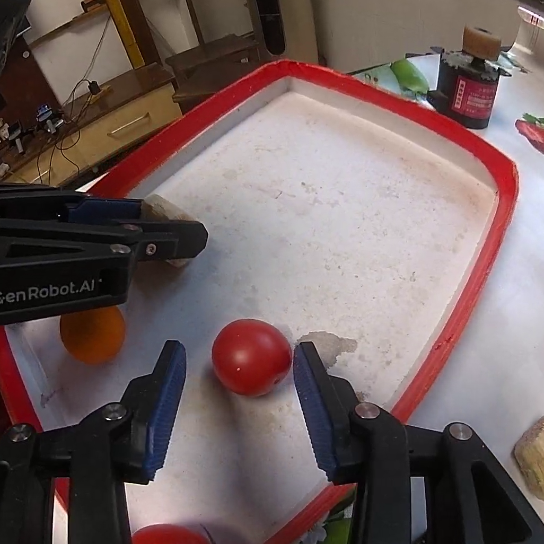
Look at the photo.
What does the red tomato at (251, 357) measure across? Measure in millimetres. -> approx. 32 millimetres
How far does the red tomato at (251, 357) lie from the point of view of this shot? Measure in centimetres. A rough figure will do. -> approx. 12 centimetres
